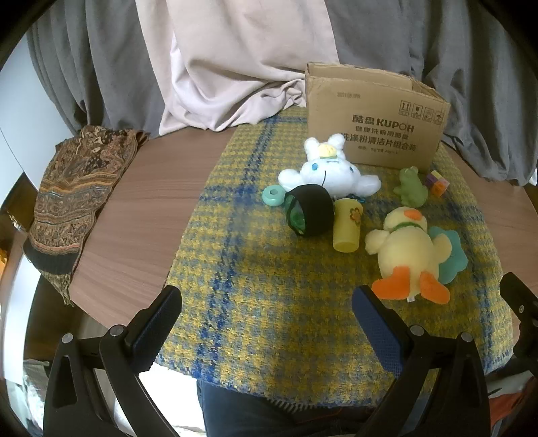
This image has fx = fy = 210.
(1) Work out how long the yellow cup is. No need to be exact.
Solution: Roughly 65 millimetres.
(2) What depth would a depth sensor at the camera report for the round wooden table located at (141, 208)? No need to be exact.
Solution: Roughly 347 millimetres.
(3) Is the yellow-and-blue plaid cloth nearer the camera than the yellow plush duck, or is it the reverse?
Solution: The yellow plush duck.
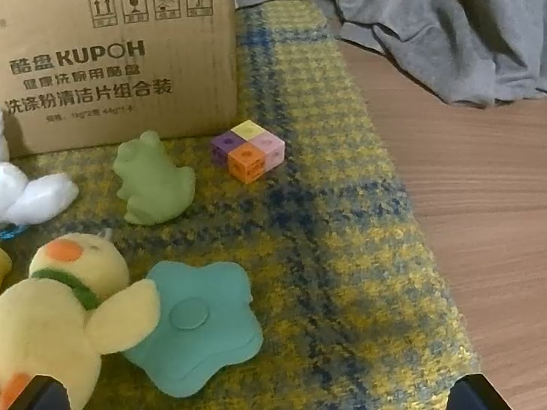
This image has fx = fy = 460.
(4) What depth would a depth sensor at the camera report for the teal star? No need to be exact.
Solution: Roughly 231 millimetres.
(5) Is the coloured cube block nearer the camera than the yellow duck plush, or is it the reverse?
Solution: The yellow duck plush.
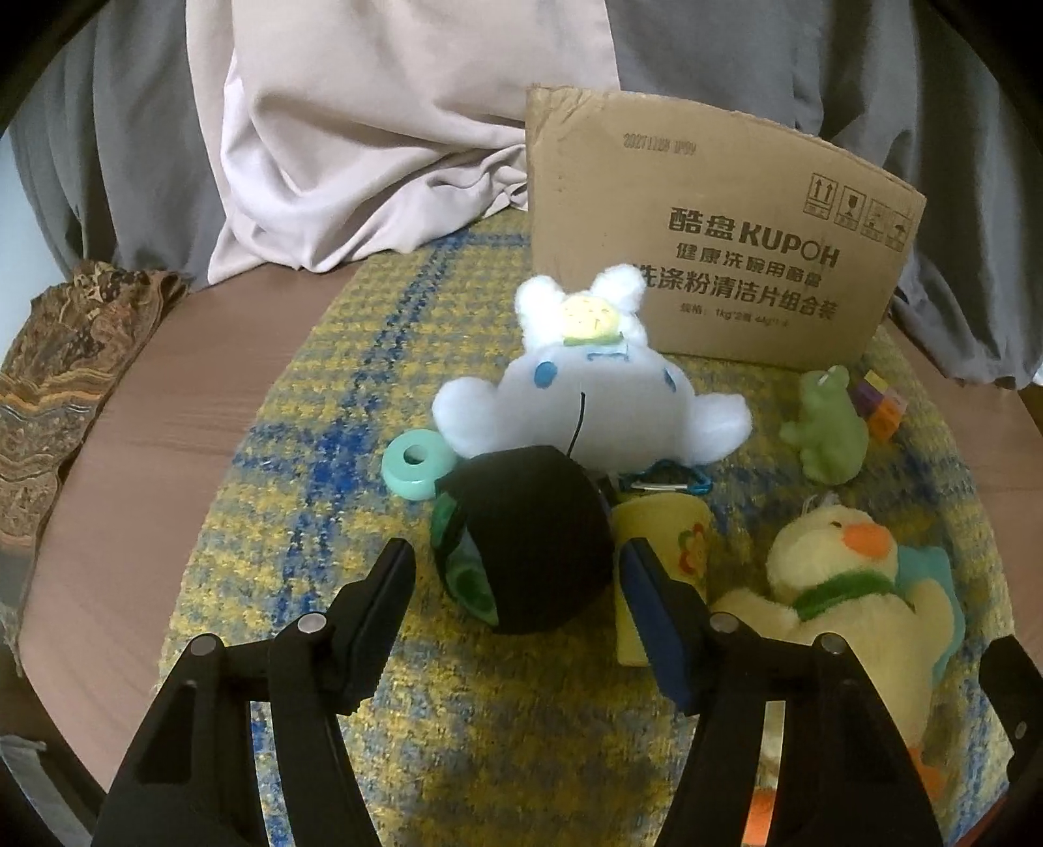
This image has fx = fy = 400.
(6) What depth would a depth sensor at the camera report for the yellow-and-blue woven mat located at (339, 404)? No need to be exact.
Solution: Roughly 219 millimetres.
